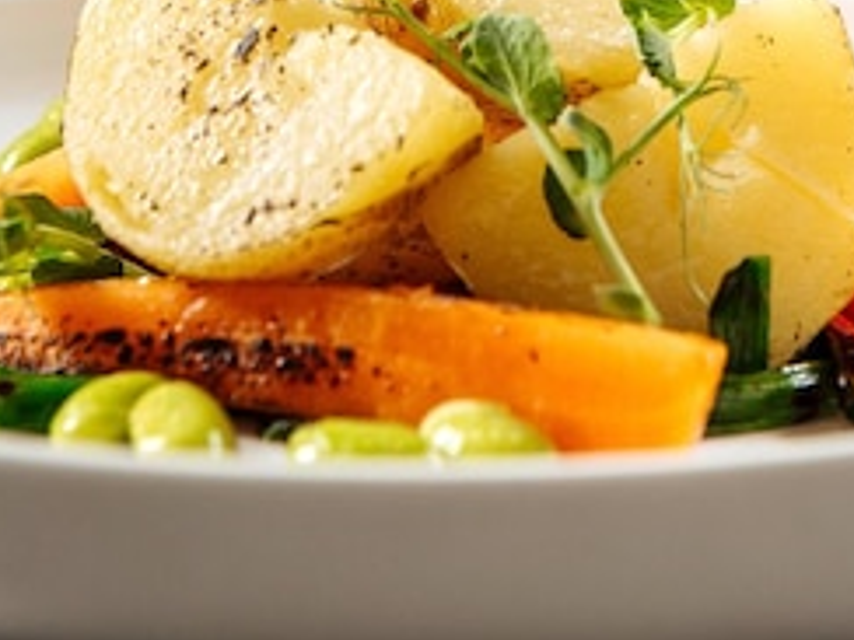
**Sanity check: how long is the green pea located at (355, 442) really?**
0.014m

**need distance the green pea located at (355, 442) to the roasted carrot stick located at (295, 351)**
0.023m

**what depth is the potato wedge located at (701, 183) at**
0.531m

